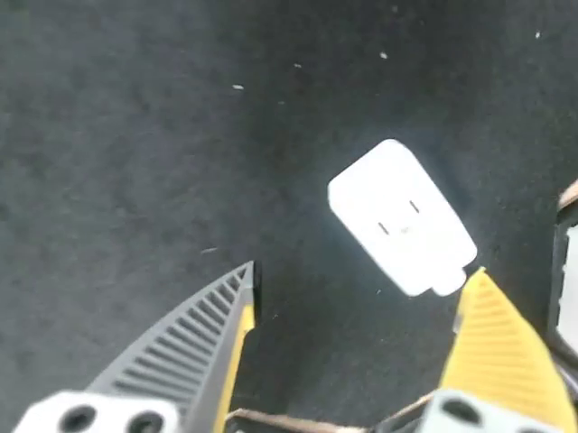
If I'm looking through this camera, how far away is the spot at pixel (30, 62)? Roughly 13.6 centimeters from the viewpoint.
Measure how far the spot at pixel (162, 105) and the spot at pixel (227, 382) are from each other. Around 9.2 centimeters, point to point.
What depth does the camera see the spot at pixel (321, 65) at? Somewhere near 13.6 centimeters.
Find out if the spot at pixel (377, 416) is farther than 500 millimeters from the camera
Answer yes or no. No.
